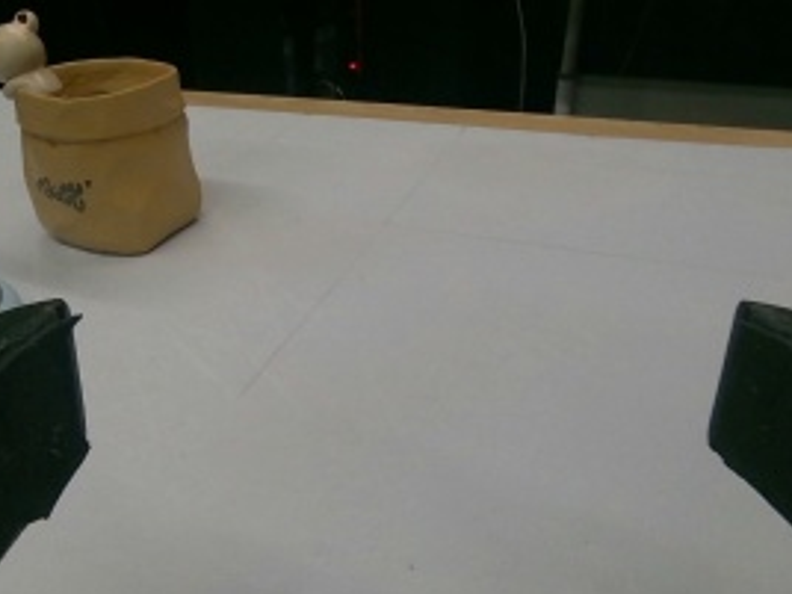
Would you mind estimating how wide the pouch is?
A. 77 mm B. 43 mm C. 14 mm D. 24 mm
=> A.
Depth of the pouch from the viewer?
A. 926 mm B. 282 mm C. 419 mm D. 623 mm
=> B.
